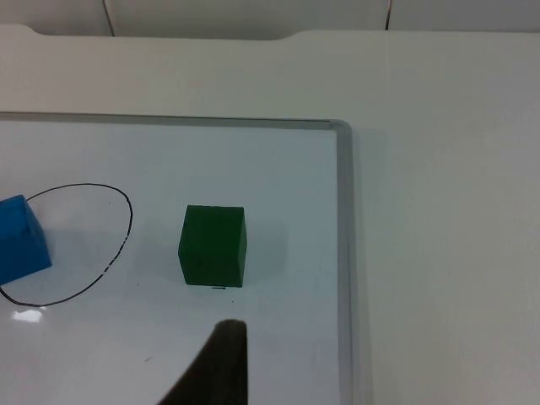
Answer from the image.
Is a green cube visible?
yes
